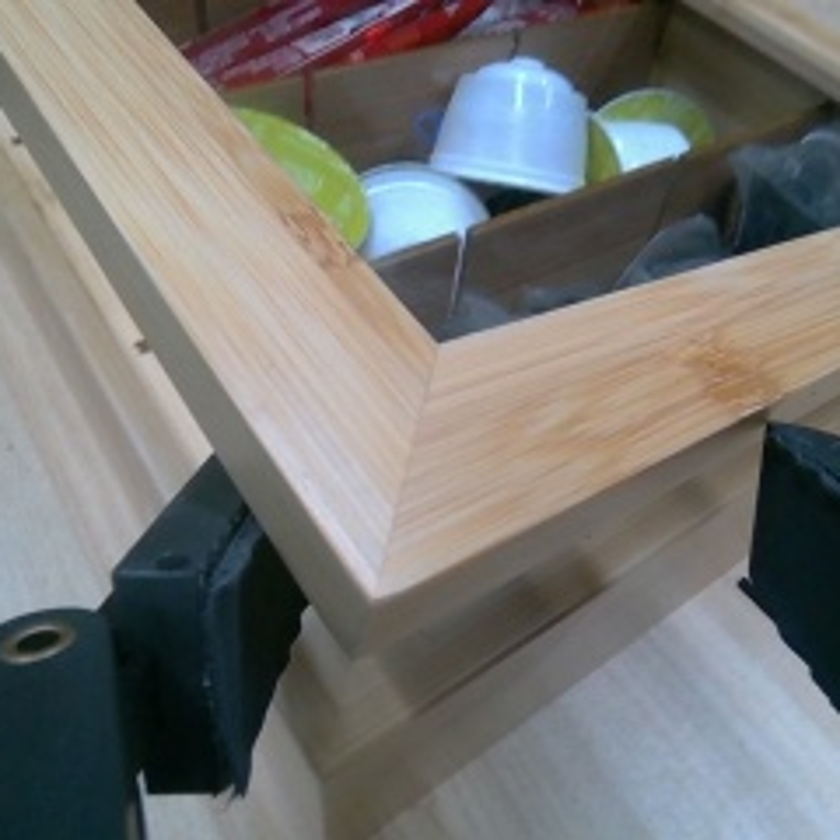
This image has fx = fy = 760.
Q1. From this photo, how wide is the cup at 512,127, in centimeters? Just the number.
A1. 3.9

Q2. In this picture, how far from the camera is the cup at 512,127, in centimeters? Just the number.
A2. 20.4

